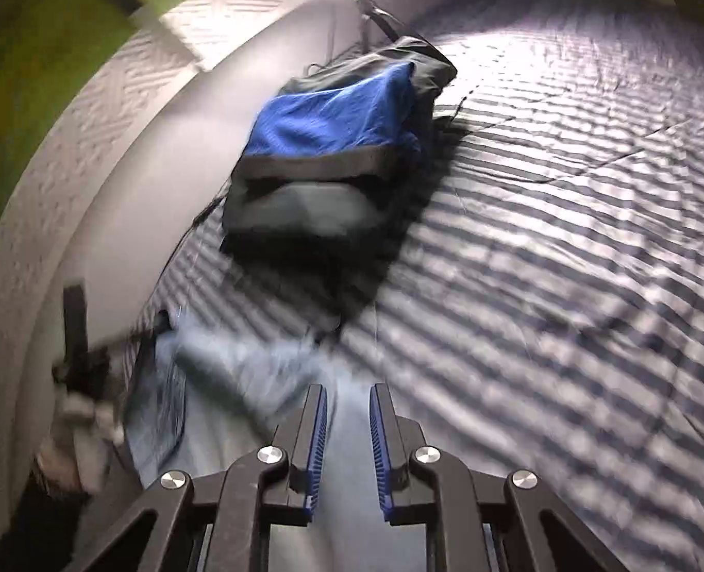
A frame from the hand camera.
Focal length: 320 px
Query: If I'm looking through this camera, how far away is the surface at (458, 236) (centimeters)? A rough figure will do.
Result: about 25 cm
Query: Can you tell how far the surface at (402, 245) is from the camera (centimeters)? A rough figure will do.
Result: about 27 cm
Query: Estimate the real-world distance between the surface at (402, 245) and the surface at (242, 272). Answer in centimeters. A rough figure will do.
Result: about 22 cm
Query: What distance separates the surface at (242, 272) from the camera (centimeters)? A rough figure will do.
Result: about 40 cm
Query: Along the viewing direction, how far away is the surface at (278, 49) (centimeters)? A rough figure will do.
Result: about 54 cm
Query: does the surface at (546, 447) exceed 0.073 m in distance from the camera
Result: yes
